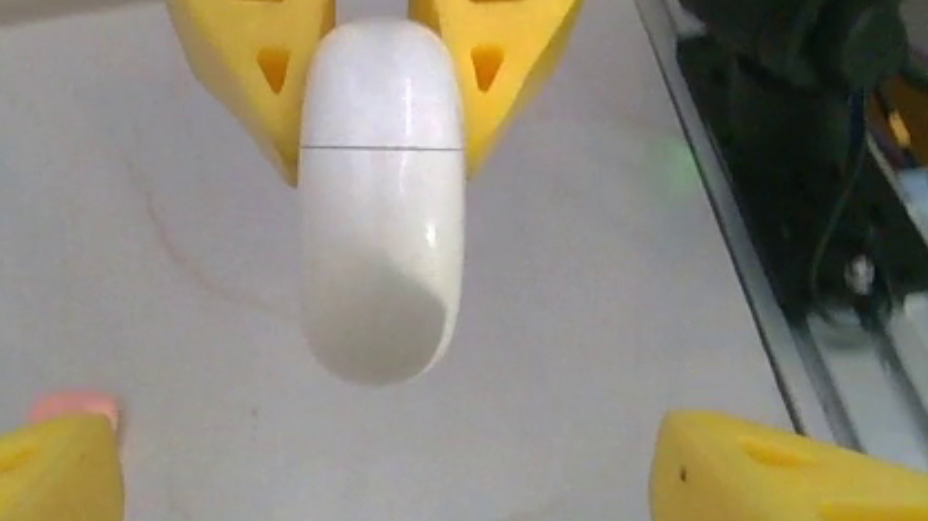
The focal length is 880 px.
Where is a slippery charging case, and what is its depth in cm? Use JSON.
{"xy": [376, 236], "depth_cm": 9.7}
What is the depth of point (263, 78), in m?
0.123
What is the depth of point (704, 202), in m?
0.445
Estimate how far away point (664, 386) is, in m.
0.376
